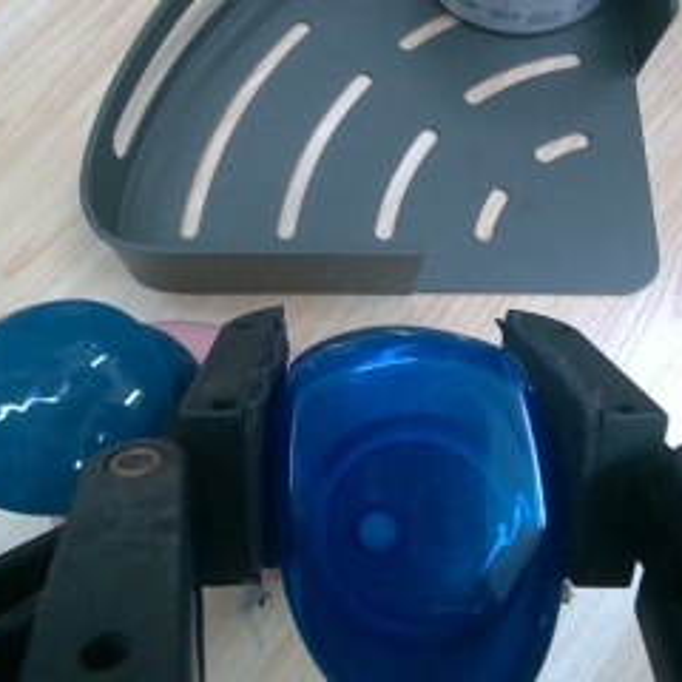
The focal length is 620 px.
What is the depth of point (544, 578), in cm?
7.7
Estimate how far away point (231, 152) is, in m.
0.266
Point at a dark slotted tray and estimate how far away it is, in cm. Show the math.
Location: (260, 194)
Opposite edges: (89, 146), (640, 146)
Size in pixels = 640 - 89 = 551 px
Actual size ≈ 22.5 cm
Distance from the camera = focal length · actual size / size in pixels = 620 · 22.5 / 551 = 25.3 cm
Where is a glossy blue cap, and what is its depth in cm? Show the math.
Location: (416, 487)
Opposite edges: (277, 504), (555, 504)
Size in pixels = 555 - 277 = 278 px
Actual size ≈ 3.6 cm
Distance from the camera = focal length · actual size / size in pixels = 620 · 3.6 / 278 = 8.0 cm
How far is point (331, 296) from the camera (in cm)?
25.1
